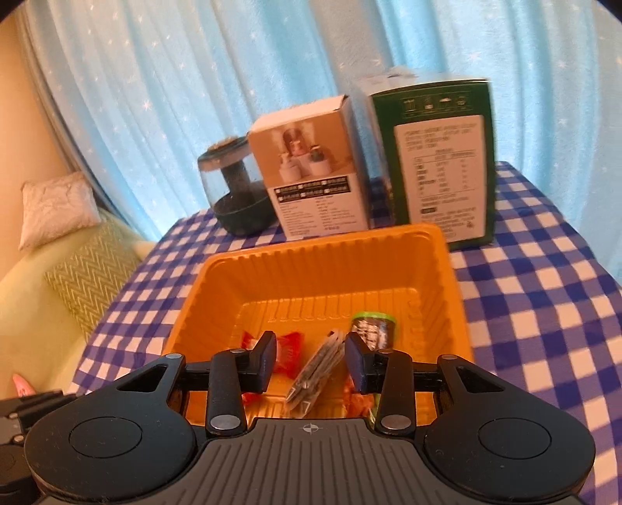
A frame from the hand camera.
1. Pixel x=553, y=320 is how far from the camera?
From the look of it, pixel x=553, y=320 is 0.215 meters from the camera.
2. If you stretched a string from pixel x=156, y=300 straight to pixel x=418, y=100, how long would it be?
Straight-line distance, pixel x=156, y=300 to pixel x=418, y=100: 0.477 meters.
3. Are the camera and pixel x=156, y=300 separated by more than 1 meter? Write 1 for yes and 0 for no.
0
